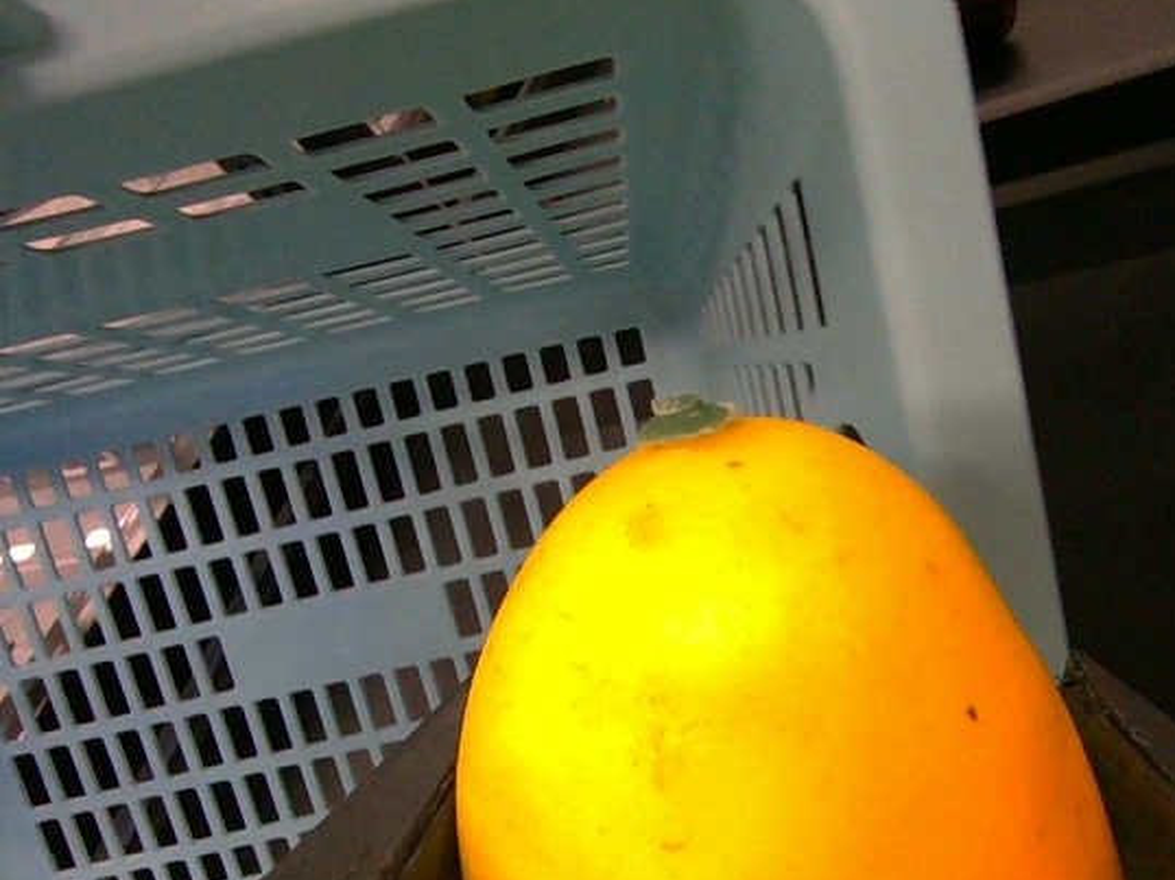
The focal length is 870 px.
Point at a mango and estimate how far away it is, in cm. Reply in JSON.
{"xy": [787, 734], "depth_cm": 6.4}
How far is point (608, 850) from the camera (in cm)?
6.4
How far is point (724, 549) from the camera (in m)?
0.07
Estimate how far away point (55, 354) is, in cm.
22.2
